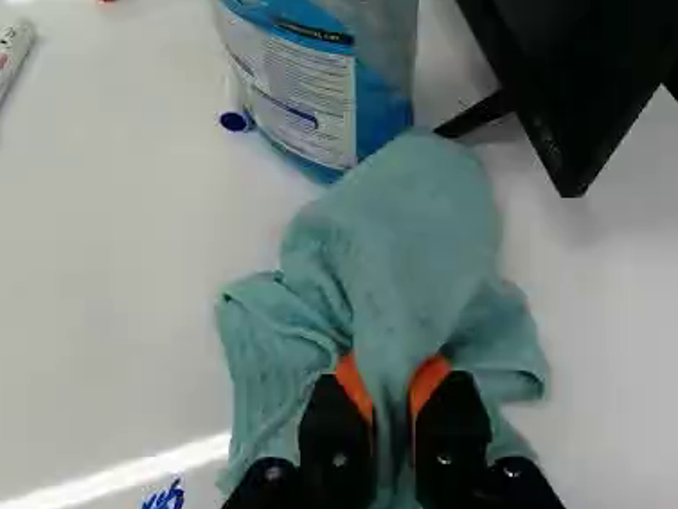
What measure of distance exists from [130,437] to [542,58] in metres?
0.259

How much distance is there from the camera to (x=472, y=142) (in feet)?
0.893

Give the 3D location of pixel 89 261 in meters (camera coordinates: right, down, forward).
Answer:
(-0.136, 0.005, 0.254)

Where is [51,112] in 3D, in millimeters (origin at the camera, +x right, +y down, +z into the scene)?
(-187, -92, 312)

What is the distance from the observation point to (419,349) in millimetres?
145

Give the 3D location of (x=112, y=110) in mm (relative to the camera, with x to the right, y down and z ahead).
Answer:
(-147, -93, 308)

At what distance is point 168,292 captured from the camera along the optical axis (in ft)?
0.790

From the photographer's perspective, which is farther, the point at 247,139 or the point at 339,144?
the point at 247,139

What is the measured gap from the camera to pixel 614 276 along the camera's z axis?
0.721ft

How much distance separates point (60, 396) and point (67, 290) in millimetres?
58

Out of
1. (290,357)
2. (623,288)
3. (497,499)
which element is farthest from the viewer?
(623,288)

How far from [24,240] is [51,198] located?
0.096ft

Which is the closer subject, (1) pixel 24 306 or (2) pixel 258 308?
(2) pixel 258 308

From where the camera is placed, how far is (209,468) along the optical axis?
19.5cm

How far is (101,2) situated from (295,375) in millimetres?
342

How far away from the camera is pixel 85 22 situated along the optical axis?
353 millimetres

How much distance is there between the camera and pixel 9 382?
224 mm

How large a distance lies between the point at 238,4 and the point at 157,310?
0.492ft

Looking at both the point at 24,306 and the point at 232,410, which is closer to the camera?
the point at 232,410

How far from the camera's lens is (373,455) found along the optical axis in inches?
4.67

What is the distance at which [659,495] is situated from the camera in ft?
0.554

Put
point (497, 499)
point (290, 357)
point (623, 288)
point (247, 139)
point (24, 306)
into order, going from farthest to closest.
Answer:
point (247, 139) > point (24, 306) > point (623, 288) > point (290, 357) > point (497, 499)
